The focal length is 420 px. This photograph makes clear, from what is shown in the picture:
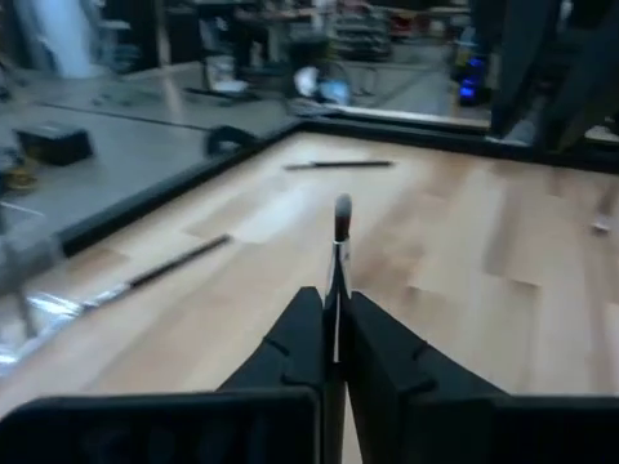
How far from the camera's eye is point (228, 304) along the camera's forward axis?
304 millimetres

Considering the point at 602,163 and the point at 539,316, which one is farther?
the point at 602,163

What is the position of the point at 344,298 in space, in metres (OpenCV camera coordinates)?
(0.008, 0.016, 0.099)

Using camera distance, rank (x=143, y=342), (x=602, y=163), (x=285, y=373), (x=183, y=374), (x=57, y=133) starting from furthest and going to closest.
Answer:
(x=57, y=133), (x=602, y=163), (x=143, y=342), (x=183, y=374), (x=285, y=373)

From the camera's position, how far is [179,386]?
241 mm

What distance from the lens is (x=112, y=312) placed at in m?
0.298

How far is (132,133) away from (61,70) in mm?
2278

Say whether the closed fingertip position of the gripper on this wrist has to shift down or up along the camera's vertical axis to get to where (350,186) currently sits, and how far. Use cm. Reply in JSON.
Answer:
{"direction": "up", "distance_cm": 7.3}

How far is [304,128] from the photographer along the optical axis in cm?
67.3

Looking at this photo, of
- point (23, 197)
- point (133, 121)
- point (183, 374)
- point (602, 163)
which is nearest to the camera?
point (183, 374)

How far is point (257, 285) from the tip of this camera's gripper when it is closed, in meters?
0.221

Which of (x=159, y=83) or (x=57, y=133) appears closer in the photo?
(x=57, y=133)

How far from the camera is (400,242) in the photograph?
378 millimetres

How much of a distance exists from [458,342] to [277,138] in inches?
17.21

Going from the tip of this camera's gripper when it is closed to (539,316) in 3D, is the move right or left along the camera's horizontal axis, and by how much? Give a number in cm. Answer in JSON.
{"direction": "right", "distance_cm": 15.1}

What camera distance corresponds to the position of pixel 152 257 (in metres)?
0.361

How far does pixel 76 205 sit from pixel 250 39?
287.8 centimetres

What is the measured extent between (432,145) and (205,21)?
165.34 inches

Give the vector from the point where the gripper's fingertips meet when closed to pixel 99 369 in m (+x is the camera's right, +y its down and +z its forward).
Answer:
(-0.137, 0.065, 0.142)

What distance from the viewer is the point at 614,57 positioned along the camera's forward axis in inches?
3.99

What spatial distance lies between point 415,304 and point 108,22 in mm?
4997

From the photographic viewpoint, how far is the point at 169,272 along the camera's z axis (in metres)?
0.341

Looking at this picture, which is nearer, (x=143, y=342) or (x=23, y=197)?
(x=143, y=342)

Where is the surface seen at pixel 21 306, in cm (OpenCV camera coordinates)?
(-21.4, 5.5, 30.2)

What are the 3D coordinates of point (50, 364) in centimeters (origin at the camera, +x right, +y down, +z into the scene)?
(-16.2, 8.3, 25.5)

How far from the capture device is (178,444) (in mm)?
36

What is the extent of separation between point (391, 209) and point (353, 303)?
0.350 meters
